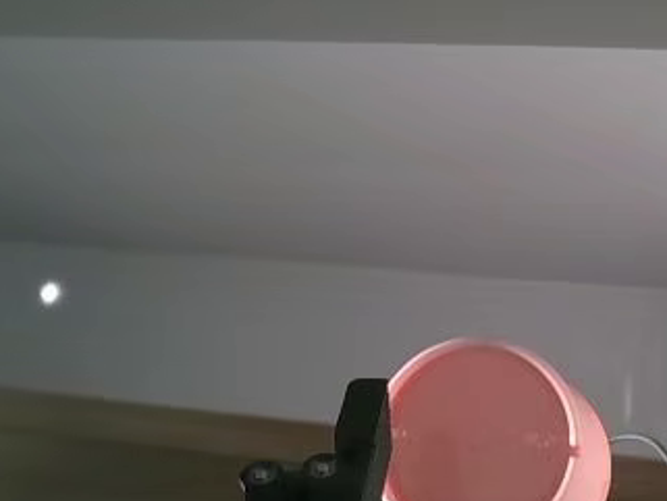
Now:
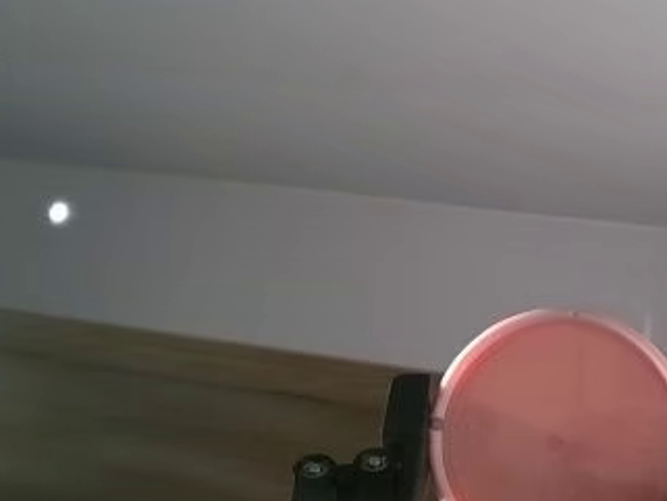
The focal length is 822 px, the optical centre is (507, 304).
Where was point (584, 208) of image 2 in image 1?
[558, 271]
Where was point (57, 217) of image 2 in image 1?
[48, 297]
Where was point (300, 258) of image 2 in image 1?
[287, 327]
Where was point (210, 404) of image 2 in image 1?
[200, 472]
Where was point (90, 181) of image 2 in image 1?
[83, 259]
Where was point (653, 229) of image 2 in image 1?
[624, 289]
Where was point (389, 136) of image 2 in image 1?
[369, 208]
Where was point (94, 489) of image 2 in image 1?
out of view
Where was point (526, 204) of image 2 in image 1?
[503, 269]
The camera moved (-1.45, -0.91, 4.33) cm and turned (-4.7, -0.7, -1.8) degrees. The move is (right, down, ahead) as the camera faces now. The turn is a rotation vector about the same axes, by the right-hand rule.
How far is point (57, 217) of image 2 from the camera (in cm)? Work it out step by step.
Match in image 1: (48, 297)
Lens distortion: small
Corrected for the turn = (48, 297) rotated by (4.7, 0.7, 1.8) degrees = (60, 215)
Parallax in x = 60 − 57 = 3 px, too small to triangulate
Depth by eye ≈ 123.1 cm
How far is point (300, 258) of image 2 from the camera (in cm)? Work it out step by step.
Match in image 1: (287, 327)
Lens distortion: small
Corrected for the turn = (287, 327) rotated by (4.7, 0.7, 1.8) degrees = (298, 253)
Parallax in y = 253 − 258 = -5 px, too small to triangulate
Depth by eye ≈ 114.8 cm
